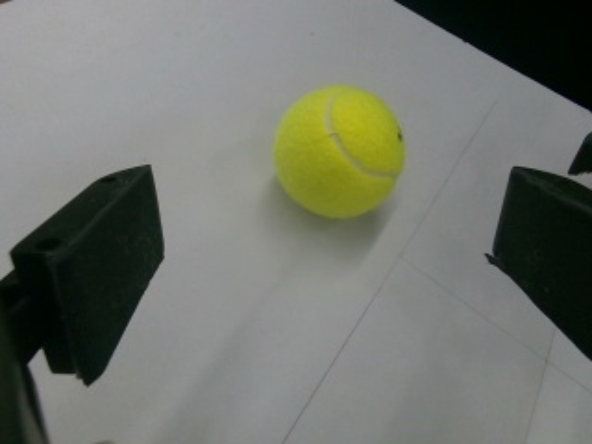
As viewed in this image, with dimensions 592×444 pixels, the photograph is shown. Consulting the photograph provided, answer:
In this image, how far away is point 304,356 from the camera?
18.3cm

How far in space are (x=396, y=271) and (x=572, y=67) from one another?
765 millimetres

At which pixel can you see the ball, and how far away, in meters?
[337, 150], 0.178 meters

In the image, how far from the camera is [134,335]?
0.172 m

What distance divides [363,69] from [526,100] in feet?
0.482

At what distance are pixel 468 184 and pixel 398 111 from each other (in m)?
0.074

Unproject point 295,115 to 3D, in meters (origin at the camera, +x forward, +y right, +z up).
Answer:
(0.189, 0.000, 0.050)

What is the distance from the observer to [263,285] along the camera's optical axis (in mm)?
197

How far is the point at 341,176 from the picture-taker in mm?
181

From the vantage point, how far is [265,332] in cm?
18.5

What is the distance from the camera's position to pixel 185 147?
23.3 cm

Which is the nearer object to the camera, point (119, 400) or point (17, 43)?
point (119, 400)

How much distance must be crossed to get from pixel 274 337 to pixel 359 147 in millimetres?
95

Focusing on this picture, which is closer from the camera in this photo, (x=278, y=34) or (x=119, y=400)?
(x=119, y=400)

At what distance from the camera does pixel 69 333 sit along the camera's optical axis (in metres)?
0.068

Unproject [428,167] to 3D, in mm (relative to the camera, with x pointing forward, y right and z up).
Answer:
(268, 89, 37)

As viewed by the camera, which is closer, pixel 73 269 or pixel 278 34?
pixel 73 269

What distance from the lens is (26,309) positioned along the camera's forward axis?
0.214 feet
